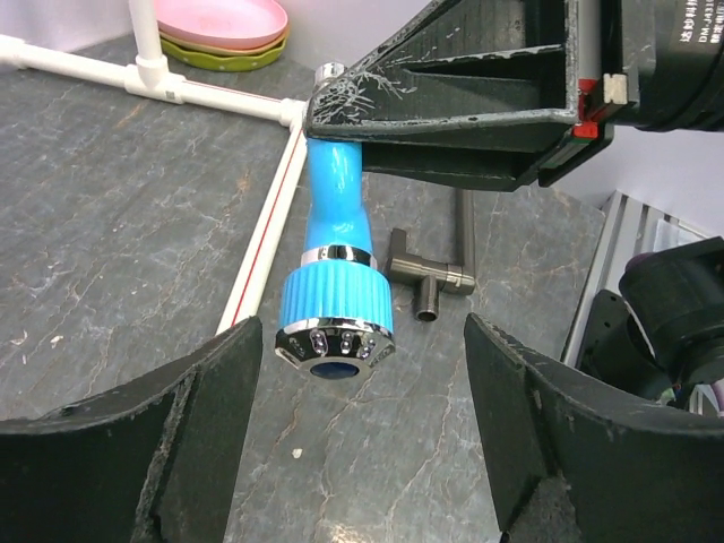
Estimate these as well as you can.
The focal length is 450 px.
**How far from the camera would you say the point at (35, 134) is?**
Approximately 468 mm.

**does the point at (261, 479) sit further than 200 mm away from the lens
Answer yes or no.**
Yes.

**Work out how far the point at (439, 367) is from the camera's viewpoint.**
Approximately 380 mm.

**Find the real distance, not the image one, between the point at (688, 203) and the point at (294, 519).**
Approximately 600 mm.

